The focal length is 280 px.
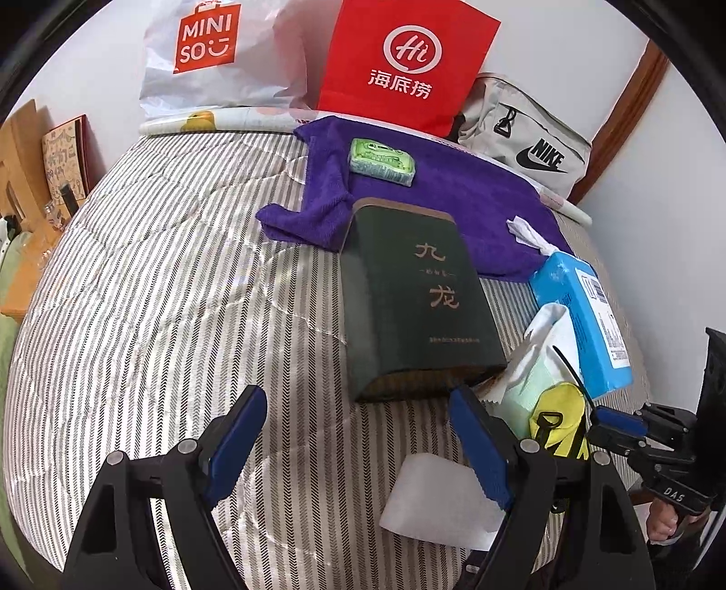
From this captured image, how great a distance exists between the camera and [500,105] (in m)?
0.338

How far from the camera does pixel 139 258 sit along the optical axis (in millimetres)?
174

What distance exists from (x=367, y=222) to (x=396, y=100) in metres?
0.327

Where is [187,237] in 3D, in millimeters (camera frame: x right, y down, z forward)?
(-143, -65, 196)

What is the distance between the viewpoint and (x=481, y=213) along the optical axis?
0.319 metres

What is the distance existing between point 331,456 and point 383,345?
0.078m

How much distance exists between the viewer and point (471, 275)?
16.1 centimetres

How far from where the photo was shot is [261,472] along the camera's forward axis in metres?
0.133

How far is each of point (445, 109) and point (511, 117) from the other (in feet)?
0.427

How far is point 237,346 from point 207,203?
151 millimetres

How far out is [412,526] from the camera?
0.112 meters

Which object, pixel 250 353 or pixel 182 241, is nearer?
pixel 250 353

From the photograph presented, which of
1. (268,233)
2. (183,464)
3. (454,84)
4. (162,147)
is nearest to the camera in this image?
(183,464)

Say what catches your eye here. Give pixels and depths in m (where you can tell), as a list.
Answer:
- dark green box [418, 300]: 0.139 m
- white Miniso bag [218, 55]
- striped bed [159, 295]: 0.167 m
- green tissue pack [384, 161]: 0.271 m
- beige Nike bag [522, 136]: 0.357 m
- red paper bag [404, 64]

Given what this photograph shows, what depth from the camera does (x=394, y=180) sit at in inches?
11.17

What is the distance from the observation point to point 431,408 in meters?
0.179

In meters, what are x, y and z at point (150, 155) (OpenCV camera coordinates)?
(-0.264, -0.204, 0.236)

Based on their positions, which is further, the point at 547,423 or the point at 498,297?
the point at 498,297
